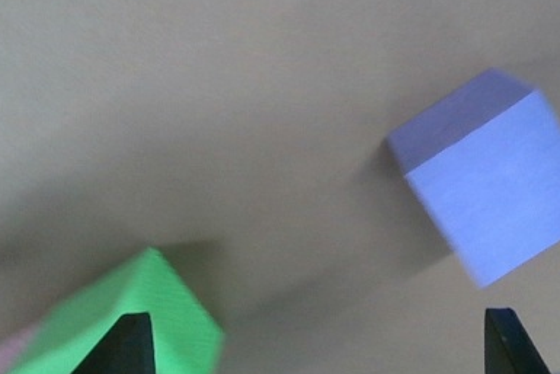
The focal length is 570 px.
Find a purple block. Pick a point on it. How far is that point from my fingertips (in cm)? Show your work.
Where the fingertips would meet: at (319, 319), depth ≈ 16.4 cm
Purple block: at (490, 162), depth ≈ 21.7 cm
Ahead = object depth − fingertip depth = 21.7 − 16.4 = 5.3 cm
Right of the fingertips ≈ 6.2 cm
Down from the fingertips ≈ -4.1 cm
Total distance = √(ahead² + right² + down²) = √(5.3² + 6.2² + (-4.1)²) = 9.1 cm
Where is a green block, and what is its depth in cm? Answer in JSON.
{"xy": [144, 283], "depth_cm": 25.0}
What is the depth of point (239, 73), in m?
0.260
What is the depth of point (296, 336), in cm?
29.4
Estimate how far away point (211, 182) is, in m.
0.271
